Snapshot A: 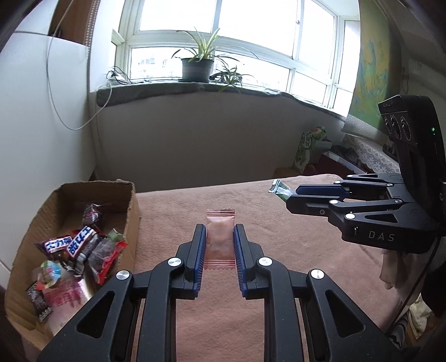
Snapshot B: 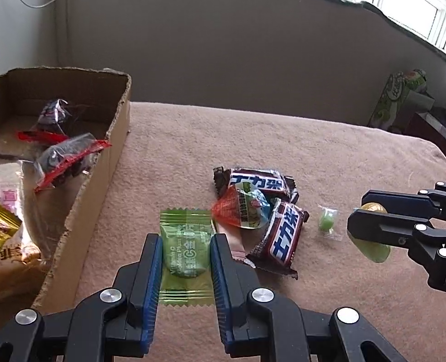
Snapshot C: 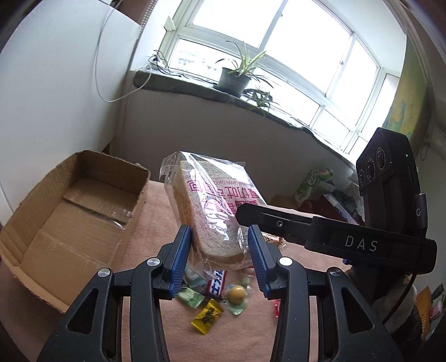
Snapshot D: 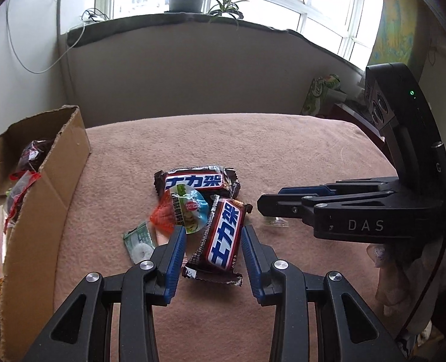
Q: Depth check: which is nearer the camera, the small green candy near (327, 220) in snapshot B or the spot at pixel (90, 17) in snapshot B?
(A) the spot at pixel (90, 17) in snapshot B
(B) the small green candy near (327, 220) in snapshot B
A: B
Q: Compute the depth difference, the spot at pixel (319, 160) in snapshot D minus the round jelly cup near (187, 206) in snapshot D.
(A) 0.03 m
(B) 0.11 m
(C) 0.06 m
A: B
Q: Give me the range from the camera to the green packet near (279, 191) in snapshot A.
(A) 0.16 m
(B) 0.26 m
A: A
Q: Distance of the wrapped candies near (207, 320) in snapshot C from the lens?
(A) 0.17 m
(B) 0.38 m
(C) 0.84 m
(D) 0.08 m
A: A
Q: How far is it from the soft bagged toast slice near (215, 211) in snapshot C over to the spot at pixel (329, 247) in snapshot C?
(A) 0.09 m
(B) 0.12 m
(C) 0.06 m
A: A
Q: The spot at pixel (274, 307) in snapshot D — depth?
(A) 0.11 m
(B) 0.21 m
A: A
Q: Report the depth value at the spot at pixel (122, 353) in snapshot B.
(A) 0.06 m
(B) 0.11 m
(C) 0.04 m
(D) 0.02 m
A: A
